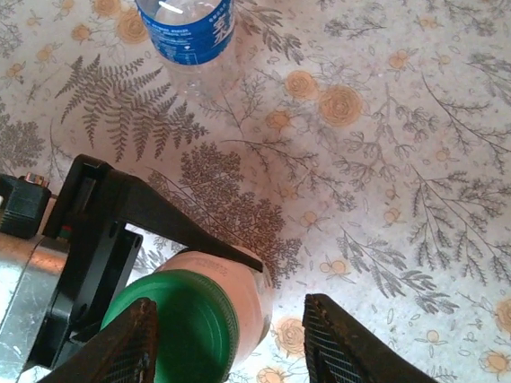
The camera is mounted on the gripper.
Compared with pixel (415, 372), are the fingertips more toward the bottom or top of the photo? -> top
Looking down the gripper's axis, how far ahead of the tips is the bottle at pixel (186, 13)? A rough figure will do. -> approx. 167mm
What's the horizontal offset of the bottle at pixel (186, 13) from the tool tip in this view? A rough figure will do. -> left: 26mm
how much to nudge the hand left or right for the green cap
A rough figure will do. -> left: 10mm
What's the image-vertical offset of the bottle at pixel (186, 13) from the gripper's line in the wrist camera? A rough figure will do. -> up: 76mm
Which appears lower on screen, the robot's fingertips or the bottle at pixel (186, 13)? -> the robot's fingertips
